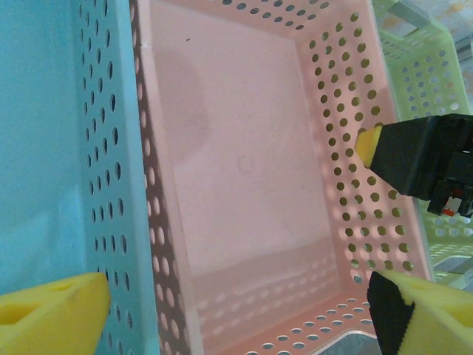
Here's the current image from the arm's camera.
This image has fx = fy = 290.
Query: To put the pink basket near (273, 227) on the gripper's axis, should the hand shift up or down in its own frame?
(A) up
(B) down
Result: B
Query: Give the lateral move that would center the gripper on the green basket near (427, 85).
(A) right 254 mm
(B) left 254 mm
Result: A
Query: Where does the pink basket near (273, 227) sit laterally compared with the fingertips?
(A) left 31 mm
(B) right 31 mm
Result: B
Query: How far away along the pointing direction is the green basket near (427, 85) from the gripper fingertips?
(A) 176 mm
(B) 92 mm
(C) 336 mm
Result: C
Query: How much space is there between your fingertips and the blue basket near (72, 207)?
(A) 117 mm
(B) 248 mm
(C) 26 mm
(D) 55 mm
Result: A
